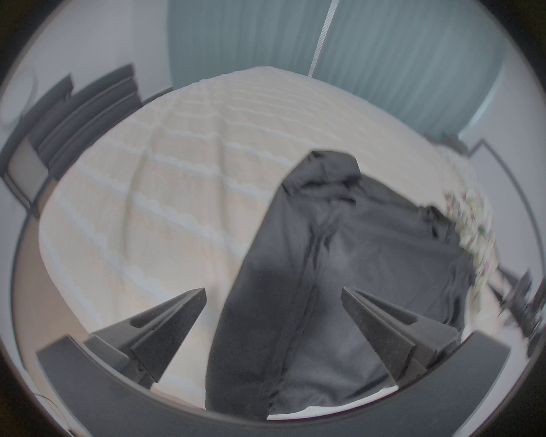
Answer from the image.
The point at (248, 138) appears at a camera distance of 24 centimetres.
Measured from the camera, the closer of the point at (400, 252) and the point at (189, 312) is the point at (189, 312).
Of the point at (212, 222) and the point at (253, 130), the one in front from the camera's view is the point at (212, 222).
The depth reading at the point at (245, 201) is 17 centimetres.
